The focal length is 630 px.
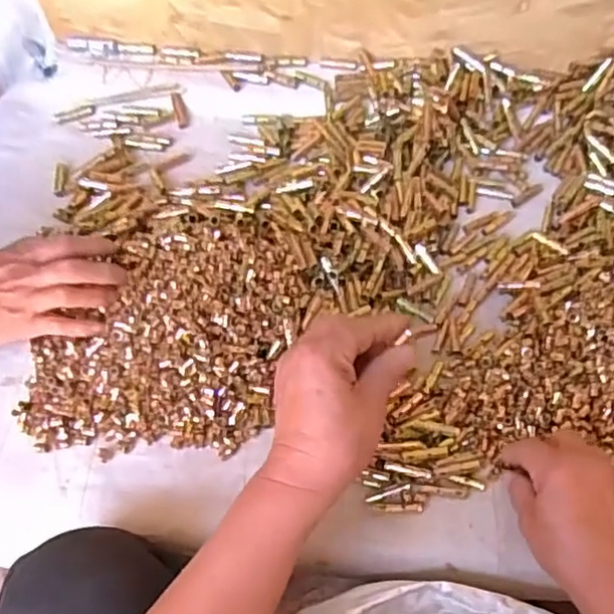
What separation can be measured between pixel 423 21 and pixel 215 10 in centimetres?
22.7

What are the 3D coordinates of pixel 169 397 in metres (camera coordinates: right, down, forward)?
(-0.114, 0.083, 0.553)

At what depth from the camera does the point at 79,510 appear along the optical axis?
511 mm

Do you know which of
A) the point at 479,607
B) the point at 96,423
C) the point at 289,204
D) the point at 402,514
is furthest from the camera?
the point at 289,204

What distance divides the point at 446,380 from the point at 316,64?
435 millimetres

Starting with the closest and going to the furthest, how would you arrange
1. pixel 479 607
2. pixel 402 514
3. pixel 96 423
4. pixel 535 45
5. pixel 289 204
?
pixel 479 607
pixel 402 514
pixel 96 423
pixel 289 204
pixel 535 45

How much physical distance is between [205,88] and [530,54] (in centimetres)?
36.7

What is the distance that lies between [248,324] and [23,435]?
0.214 m

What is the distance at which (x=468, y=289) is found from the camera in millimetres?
622

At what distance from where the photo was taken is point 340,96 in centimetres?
78.2

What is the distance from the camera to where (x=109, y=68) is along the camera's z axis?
0.835m

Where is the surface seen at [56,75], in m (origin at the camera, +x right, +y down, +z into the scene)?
(-0.276, -0.245, 0.839)

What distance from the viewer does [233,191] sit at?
72.5 cm

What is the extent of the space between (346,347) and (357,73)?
0.488 meters

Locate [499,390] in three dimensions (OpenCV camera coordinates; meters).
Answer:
(0.169, 0.075, 0.534)

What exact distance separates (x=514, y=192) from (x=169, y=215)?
13.93 inches

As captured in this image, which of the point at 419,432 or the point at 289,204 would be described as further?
the point at 289,204

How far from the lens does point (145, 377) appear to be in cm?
55.6

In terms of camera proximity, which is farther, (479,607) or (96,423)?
(96,423)

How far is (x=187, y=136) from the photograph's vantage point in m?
0.785

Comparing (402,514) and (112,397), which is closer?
(402,514)

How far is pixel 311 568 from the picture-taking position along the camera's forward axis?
493 mm

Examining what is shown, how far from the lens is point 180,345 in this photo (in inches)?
21.88
